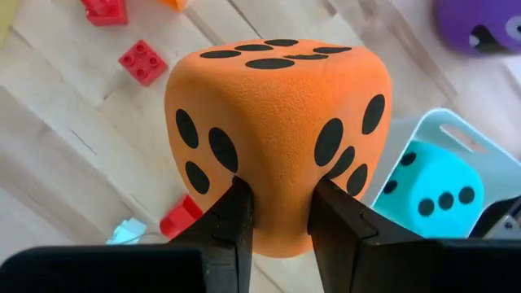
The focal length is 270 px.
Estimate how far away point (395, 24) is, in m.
0.310
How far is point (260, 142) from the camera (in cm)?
8.0
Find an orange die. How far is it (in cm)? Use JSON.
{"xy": [277, 133], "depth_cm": 7.9}
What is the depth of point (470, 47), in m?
0.291
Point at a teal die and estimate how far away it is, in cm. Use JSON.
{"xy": [430, 191], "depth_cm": 23.6}
